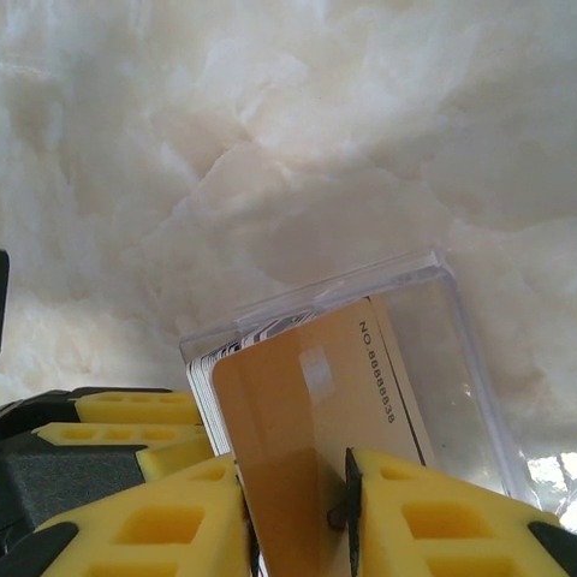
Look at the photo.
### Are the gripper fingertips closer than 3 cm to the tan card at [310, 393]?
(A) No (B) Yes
(B)

